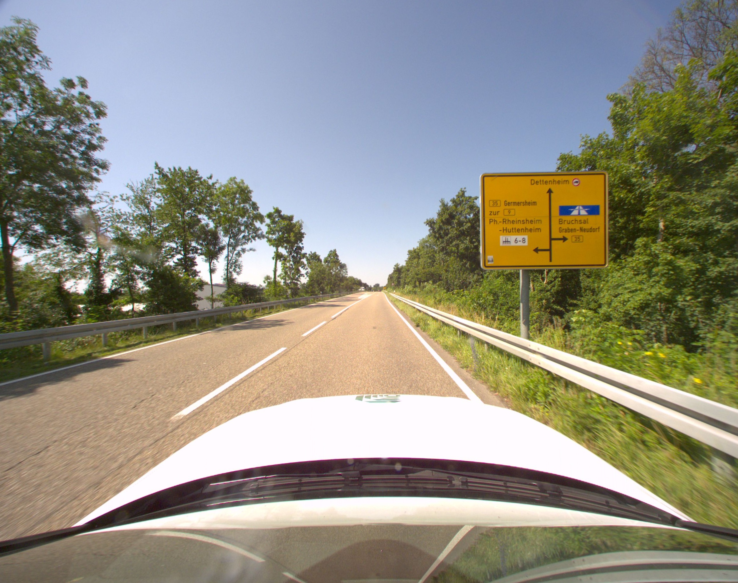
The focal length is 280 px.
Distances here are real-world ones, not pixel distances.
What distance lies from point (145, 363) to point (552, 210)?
10395mm

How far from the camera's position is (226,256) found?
2460cm

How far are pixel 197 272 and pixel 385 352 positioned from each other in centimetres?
2396

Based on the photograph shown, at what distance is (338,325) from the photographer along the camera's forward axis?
11.8m

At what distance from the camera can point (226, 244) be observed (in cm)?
2470

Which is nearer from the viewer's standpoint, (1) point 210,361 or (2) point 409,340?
(1) point 210,361

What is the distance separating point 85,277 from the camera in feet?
60.8

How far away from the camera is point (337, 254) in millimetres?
79881

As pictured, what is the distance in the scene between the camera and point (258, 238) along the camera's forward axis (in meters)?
25.9

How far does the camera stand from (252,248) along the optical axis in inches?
1022

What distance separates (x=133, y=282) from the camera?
16.8 metres

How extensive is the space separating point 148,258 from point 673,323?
2465cm

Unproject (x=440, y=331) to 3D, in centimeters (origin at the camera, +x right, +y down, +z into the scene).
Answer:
(211, 130, 881)

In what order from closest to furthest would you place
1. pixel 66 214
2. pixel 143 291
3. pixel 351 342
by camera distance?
1. pixel 351 342
2. pixel 66 214
3. pixel 143 291

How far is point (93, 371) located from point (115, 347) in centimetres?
282

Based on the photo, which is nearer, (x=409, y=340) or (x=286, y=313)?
(x=409, y=340)

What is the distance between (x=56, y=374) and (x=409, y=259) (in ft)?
209

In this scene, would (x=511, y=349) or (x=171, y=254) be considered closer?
(x=511, y=349)

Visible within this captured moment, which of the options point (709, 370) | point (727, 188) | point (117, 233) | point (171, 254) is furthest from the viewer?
point (171, 254)

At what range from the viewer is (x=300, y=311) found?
20.1 m

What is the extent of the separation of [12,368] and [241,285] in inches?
742

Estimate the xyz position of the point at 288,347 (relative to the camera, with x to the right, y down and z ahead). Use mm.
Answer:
(-2338, 1535, 7509)

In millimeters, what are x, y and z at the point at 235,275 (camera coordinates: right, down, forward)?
(-12491, -1307, 24964)
